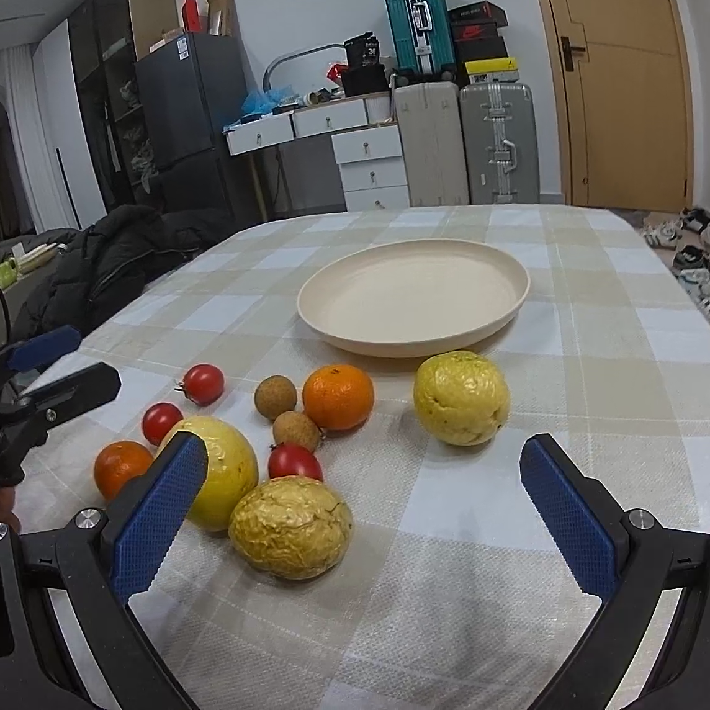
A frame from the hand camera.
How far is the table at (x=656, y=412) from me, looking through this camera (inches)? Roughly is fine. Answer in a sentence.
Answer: The table at (x=656, y=412) lies at roughly 7 in from the camera.
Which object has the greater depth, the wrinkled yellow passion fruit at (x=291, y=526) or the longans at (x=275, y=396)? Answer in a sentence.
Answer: Between the wrinkled yellow passion fruit at (x=291, y=526) and the longans at (x=275, y=396), the more distant from the lens is the longans.
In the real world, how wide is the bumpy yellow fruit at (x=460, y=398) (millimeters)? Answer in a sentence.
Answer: The span of the bumpy yellow fruit at (x=460, y=398) from edge to edge is 46 mm.
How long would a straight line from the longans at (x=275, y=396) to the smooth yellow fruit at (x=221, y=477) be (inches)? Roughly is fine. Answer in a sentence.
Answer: The Euclidean distance from the longans at (x=275, y=396) to the smooth yellow fruit at (x=221, y=477) measures 3 in.
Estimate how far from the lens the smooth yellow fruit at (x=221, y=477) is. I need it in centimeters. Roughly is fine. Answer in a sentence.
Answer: From where the picture was taken, the smooth yellow fruit at (x=221, y=477) is about 15 cm away.
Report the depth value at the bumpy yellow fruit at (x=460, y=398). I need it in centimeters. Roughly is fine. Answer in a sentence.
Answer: In this image, the depth of the bumpy yellow fruit at (x=460, y=398) is roughly 16 cm.
